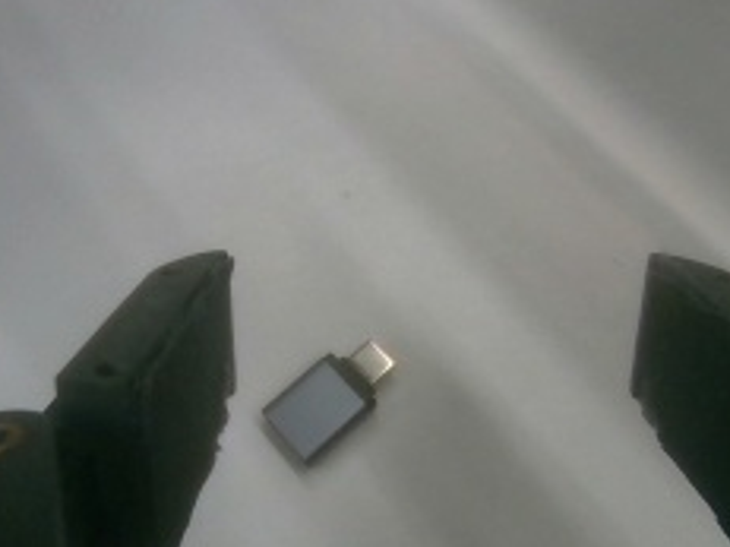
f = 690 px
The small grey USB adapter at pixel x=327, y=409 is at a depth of 135 mm.
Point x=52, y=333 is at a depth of 149 mm.
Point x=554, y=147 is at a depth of 168 mm.
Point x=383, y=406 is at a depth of 143 mm.
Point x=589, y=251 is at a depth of 157 mm.
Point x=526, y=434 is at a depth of 140 mm.
